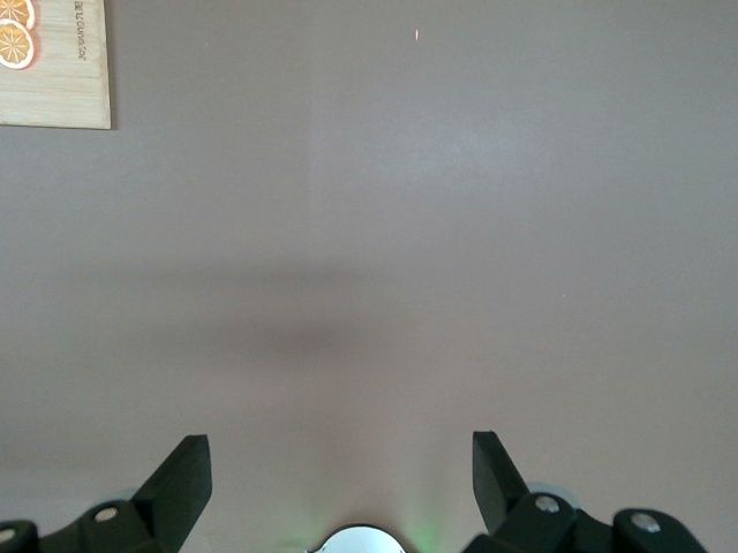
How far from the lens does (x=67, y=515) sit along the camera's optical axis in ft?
2.375

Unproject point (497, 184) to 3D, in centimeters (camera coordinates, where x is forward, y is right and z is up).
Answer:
(61.7, 17.4, 13.0)

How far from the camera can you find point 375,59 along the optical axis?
592 millimetres

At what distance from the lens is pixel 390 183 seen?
62.0cm

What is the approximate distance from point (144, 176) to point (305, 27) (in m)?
0.302

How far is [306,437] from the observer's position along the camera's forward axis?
0.690m

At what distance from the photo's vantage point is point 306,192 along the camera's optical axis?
62.5cm

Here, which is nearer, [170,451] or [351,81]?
[351,81]

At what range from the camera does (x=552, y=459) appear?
687 millimetres

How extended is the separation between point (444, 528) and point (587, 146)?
24.34 inches

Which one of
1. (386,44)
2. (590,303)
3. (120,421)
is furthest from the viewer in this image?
(120,421)

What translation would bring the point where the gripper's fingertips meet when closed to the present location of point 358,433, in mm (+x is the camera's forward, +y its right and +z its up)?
(523, -11, -180)

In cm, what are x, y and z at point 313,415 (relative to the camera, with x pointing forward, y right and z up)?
(68.3, -9.0, -21.0)

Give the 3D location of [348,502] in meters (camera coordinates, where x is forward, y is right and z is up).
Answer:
(0.708, -0.037, -0.359)

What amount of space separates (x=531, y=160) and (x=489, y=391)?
33.9 centimetres

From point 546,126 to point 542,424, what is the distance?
437mm

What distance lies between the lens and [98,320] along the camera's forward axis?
0.664 meters

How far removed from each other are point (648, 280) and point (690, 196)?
12.7cm

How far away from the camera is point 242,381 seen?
676 mm

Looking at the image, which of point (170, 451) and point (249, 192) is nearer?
point (249, 192)

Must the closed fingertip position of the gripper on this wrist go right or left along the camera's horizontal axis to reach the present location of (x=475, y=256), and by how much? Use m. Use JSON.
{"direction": "right", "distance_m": 0.158}

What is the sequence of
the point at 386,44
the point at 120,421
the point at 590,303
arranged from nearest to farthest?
the point at 386,44 < the point at 590,303 < the point at 120,421

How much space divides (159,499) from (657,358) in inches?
28.52

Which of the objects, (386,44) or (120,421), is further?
(120,421)

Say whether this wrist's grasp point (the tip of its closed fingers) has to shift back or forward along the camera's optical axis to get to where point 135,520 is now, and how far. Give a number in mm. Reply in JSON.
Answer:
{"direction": "back", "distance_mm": 58}

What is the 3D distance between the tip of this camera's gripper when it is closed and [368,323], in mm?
492

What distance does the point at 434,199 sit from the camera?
2.044 ft
